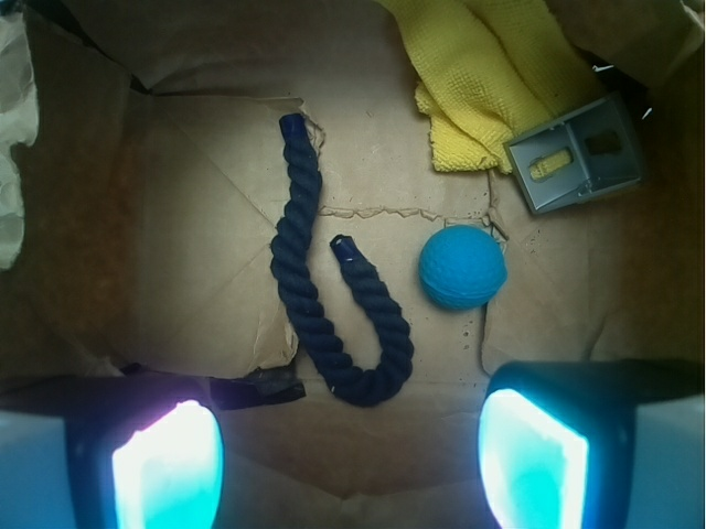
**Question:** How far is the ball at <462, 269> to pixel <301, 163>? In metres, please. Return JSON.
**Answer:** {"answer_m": 0.101}

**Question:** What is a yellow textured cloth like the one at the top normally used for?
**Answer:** A cloth like that is normally used for wiping and cleaning surfaces.

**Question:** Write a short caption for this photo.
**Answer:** A few small items lie on brown paper or cardboard beneath a gripper with glowing fingertips.

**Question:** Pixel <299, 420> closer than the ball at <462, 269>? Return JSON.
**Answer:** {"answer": false}

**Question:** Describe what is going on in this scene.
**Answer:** The camera looks down at a creased brown surface holding a curved dark blue rope, a bright blue ball, a yellow cloth and a grey bracket-like piece with slots. Two gripper fingers with glowing cyan tips show at the bottom corners, and neither is holding anything.

